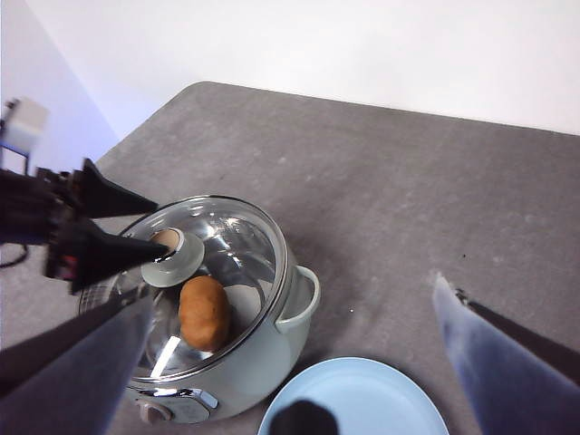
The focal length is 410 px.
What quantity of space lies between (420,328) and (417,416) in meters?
0.105

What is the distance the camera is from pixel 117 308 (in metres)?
0.107

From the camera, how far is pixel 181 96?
105.4 centimetres

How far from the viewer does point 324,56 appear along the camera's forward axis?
2.703 ft

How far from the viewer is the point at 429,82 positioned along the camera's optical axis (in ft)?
2.421

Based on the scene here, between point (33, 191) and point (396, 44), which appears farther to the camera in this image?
point (396, 44)

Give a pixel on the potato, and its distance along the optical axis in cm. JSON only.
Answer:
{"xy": [204, 313], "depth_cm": 46.6}

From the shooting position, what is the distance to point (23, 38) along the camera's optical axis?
1231 mm

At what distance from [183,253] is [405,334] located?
285 mm

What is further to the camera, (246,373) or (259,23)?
(259,23)

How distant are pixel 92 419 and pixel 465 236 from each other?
56.0 cm

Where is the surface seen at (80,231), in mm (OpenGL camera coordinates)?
(-180, -13, -340)

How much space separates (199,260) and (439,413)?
0.958ft

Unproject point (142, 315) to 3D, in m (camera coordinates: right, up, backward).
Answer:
(-0.044, -0.029, -0.118)

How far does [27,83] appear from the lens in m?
1.289

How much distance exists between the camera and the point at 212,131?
0.907 metres

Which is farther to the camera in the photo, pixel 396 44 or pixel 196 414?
pixel 396 44

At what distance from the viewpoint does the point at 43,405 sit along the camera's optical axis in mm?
80
